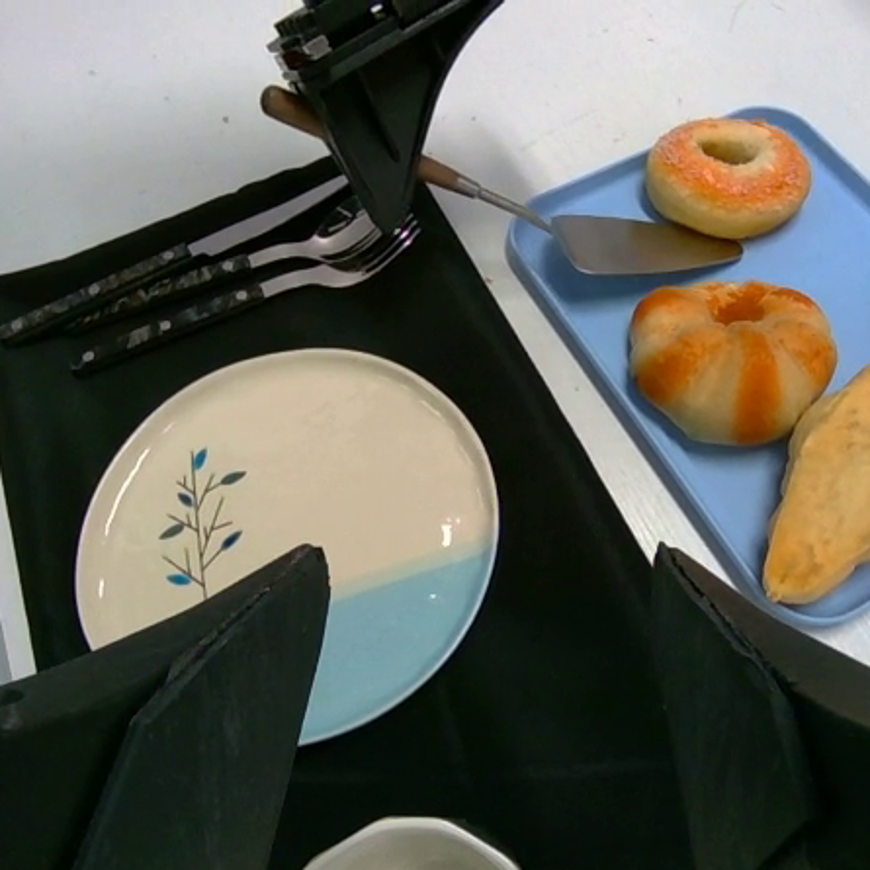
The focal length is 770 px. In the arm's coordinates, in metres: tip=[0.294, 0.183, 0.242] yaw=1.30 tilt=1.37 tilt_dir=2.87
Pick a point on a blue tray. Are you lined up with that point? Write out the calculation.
Blue tray: pixel (853, 235)
Going straight down, the gripper lands at: (503, 742)
Offset right in the image ≈ 0.209 m
Offset up in the image ≈ 0.299 m
Image right, in the arm's axes = (cos(yaw), sin(yaw)) = (cos(1.30), sin(1.30)) = (0.267, 0.964)
Image up, in the arm's axes = (-sin(yaw), cos(yaw)) = (-0.964, 0.267)
Move = offset right * image right + offset up * image up = 0.209 * (0.267, 0.964) + 0.299 * (-0.964, 0.267) = (-0.232, 0.281) m
Goal = tip + move = (0.294, 0.183) + (-0.232, 0.281) = (0.062, 0.464) m
Distance to move = sqrt((-0.232)^2 + 0.281^2) = 0.364 m
Lined up (within 0.02 m)? 0.364 >= 0.02, so no
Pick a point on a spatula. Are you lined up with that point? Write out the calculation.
Spatula: pixel (628, 245)
Going straight down, the gripper lands at: (503, 742)
Offset right in the image ≈ 0.068 m
Offset up in the image ≈ 0.278 m
Image right, in the arm's axes = (cos(yaw), sin(yaw)) = (cos(1.30), sin(1.30)) = (0.267, 0.964)
Image up, in the arm's axes = (-sin(yaw), cos(yaw)) = (-0.964, 0.267)
Move = offset right * image right + offset up * image up = 0.068 * (0.267, 0.964) + 0.278 * (-0.964, 0.267) = (-0.250, 0.140) m
Goal = tip + move = (0.294, 0.183) + (-0.250, 0.140) = (0.044, 0.323) m
Distance to move = sqrt((-0.250)^2 + 0.140^2) = 0.287 m
Lined up (within 0.02 m)? 0.287 >= 0.02, so no
